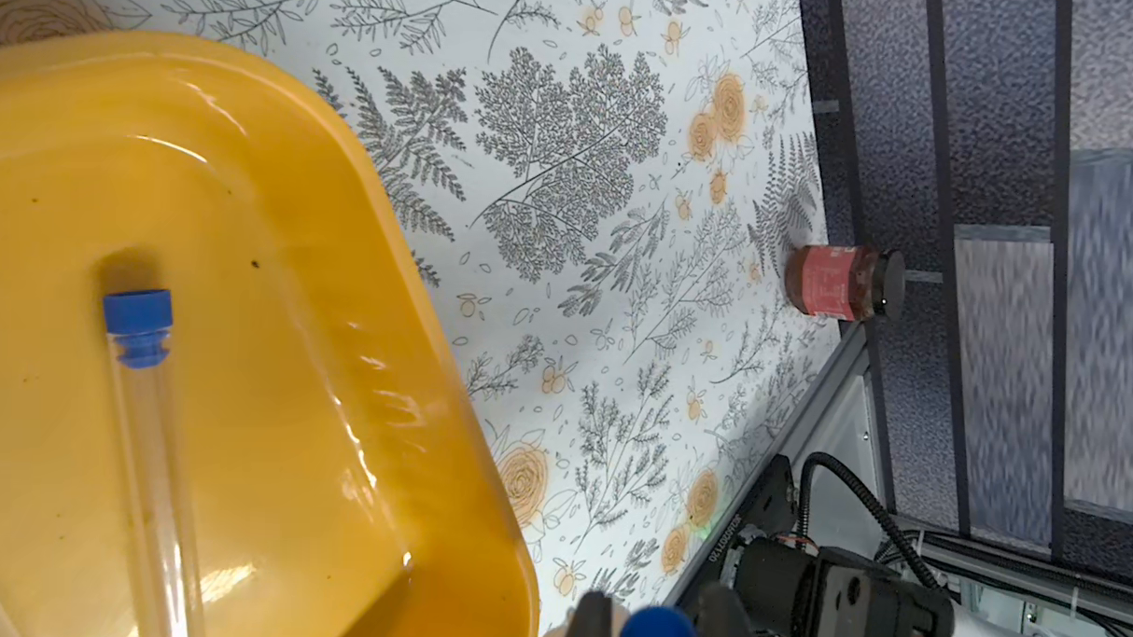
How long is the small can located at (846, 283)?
Around 92mm, longest side.
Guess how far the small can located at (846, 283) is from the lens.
Maybe 493mm.
